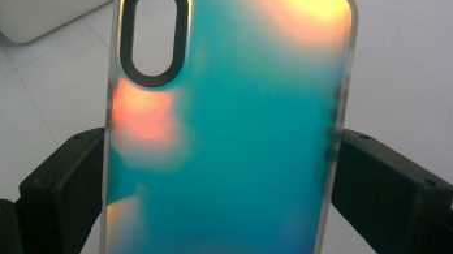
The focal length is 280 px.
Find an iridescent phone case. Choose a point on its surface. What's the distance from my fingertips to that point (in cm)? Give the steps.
Where the fingertips would meet: at (212, 146), depth ≈ 11.2 cm
Iridescent phone case: at (223, 128), depth ≈ 7.6 cm
Forward = object depth − fingertip depth = 7.6 − 11.2 = -3.6 cm
Right of the fingertips ≈ 0.0 cm
Down from the fingertips ≈ -0.7 cm
Total distance = √(forward² + right² + down²) = √((-3.6)² + 0.0² + (-0.7)²) = 3.7 cm
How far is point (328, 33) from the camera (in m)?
0.073
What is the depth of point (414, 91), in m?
0.230
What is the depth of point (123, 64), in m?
0.076
